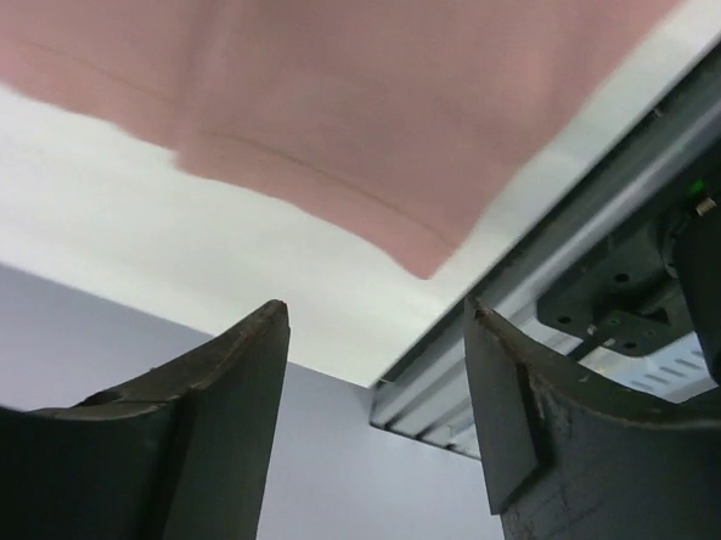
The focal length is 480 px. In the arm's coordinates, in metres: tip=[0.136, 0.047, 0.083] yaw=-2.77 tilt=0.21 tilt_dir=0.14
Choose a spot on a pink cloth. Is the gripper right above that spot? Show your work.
Pink cloth: pixel (377, 93)
Where the gripper would land: (411, 167)
Gap right in the picture: about -0.015 m
Gap up in the picture: about 0.034 m
Picture right, in the arm's axes = (cos(yaw), sin(yaw)) = (cos(-2.77), sin(-2.77)) = (-0.932, -0.363)
Picture up, in the arm's axes = (-sin(yaw), cos(yaw)) = (0.363, -0.932)
Move = gap right * picture right + gap up * picture up = -0.015 * (-0.932, -0.363) + 0.034 * (0.363, -0.932) = (0.026, -0.026) m
Target = tip + move = (0.136, 0.047) + (0.026, -0.026) = (0.162, 0.021) m
Length of the move = sqrt(0.026^2 + (-0.026)^2) = 0.037 m
Lined up (within 0.02 m)? 0.037 >= 0.02, so no
